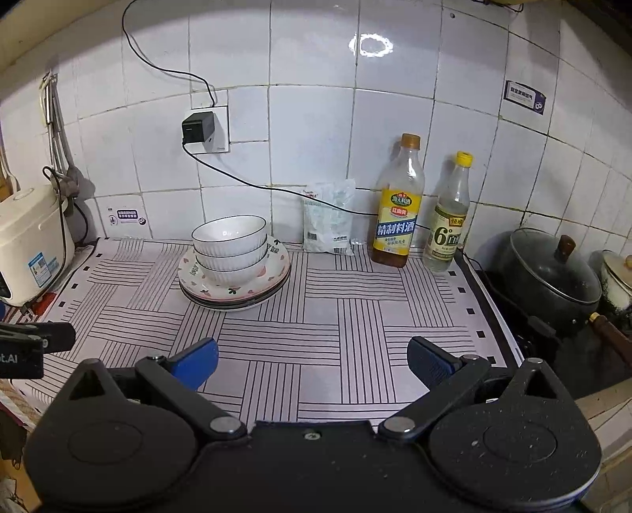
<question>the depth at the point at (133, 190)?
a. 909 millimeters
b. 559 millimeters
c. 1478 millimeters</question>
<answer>b. 559 millimeters</answer>
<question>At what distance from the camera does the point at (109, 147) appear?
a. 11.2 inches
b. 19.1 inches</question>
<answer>b. 19.1 inches</answer>
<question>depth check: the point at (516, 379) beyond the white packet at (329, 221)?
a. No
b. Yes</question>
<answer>a. No</answer>
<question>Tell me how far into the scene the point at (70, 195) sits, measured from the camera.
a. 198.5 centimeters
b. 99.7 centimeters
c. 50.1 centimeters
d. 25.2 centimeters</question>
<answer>c. 50.1 centimeters</answer>
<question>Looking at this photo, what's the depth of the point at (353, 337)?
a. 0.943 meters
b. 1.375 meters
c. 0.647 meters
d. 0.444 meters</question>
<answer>d. 0.444 meters</answer>
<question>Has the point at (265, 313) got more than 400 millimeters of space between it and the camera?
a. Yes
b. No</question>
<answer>a. Yes</answer>
